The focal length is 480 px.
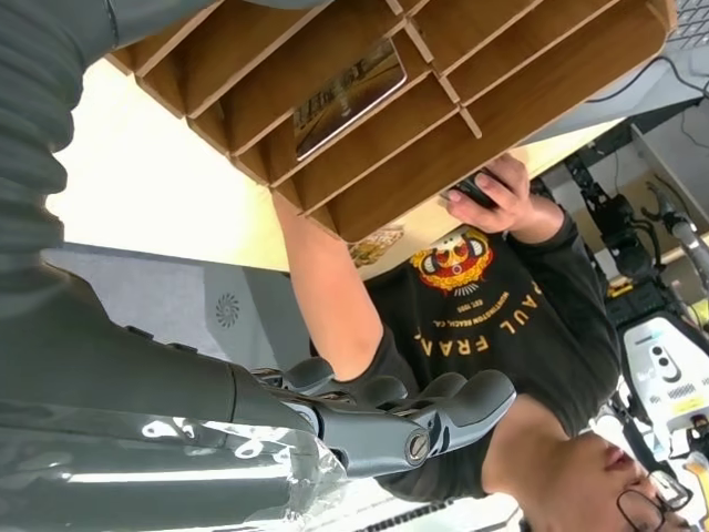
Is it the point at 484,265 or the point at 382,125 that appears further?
the point at 484,265

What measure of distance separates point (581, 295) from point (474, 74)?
1.910 ft

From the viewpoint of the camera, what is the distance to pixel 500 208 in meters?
0.567

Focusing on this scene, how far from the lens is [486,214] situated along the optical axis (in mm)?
563

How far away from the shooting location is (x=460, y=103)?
205mm

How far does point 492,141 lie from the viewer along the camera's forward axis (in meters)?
0.221

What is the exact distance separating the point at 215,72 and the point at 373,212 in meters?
0.100

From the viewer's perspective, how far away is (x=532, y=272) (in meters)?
0.719

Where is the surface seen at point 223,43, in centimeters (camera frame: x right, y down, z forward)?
(-5.1, -8.7, 19.1)

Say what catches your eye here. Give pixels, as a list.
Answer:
- card (348,98)

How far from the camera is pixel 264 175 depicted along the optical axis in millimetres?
222

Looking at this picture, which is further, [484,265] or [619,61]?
[484,265]

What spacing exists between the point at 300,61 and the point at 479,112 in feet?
0.281

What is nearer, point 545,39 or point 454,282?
point 545,39

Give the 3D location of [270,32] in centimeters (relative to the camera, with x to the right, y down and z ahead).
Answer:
(-3.1, -8.7, 18.0)

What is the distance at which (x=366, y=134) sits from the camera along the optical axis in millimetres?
225

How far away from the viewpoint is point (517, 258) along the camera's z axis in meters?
0.715

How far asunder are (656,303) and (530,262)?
1.309m
